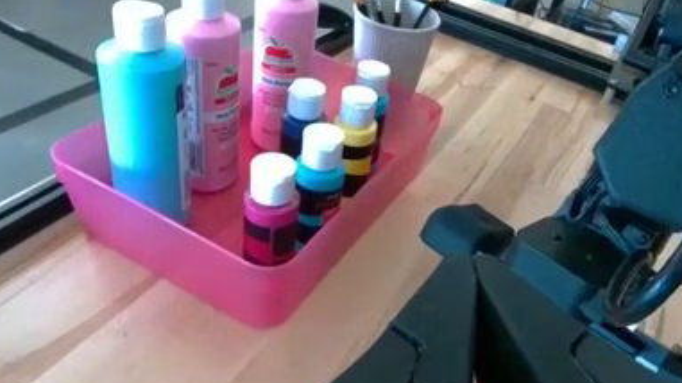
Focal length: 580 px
farther-by the spot at (228,99) vs the spot at (52,360) (centimetres): 7.6
the spot at (131,267) → the spot at (52,360) length (centimetres): 7.8
distance from camera to the spot at (65,76) (centimetres): 223.3
depth of the spot at (85,333) (centimetres): 36.9
